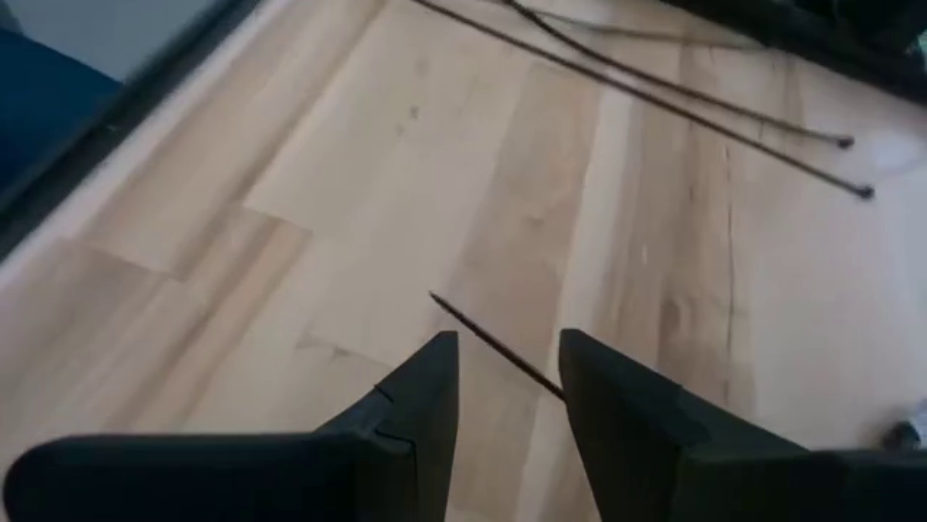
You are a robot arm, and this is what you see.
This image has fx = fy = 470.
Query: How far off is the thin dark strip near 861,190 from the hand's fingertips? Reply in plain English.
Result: The fingertips are 10.9in from the thin dark strip near 861,190.
